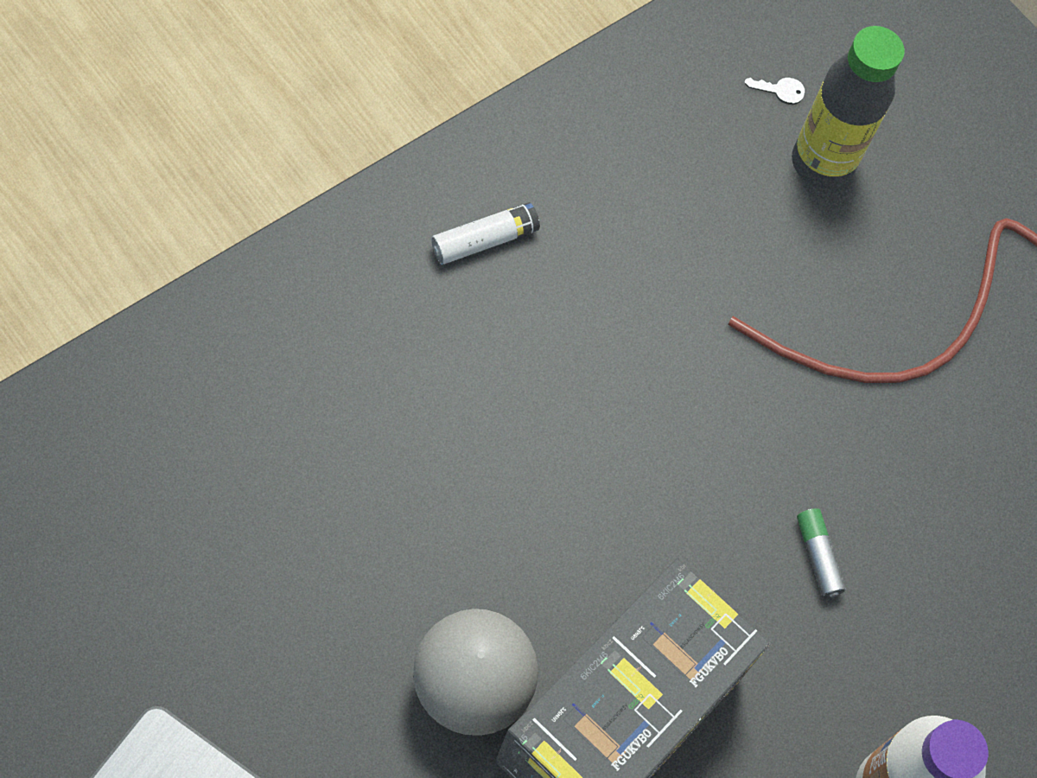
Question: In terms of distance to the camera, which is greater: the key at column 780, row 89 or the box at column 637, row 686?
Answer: The key

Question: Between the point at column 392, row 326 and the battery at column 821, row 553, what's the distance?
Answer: 11 inches

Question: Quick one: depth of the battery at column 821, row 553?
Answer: 41 inches

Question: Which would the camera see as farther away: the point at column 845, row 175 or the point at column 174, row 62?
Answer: The point at column 174, row 62

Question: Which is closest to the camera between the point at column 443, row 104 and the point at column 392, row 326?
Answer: The point at column 392, row 326

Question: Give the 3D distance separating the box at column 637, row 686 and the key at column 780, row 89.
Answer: 17 inches

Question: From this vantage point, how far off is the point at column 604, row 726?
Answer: 36 inches

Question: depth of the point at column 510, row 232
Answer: 43 inches

